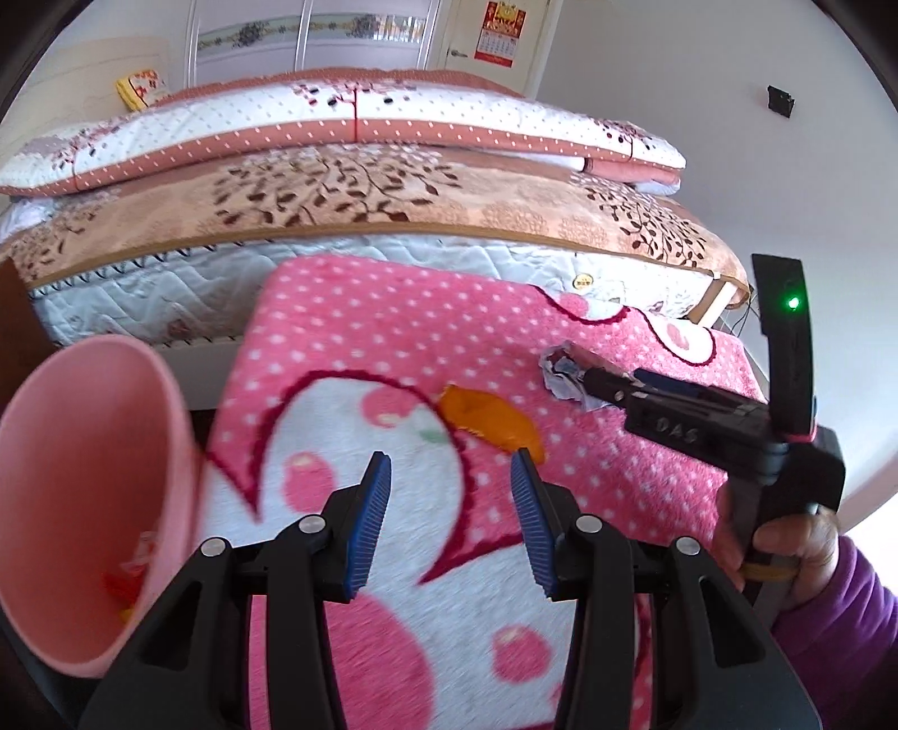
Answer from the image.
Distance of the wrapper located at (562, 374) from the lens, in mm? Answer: Its depth is about 230 mm.
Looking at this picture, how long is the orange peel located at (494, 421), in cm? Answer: Best guess, 7.0 cm.
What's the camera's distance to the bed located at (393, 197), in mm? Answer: That's 397 mm.
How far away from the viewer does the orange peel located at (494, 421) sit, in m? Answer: Maybe 0.203 m.
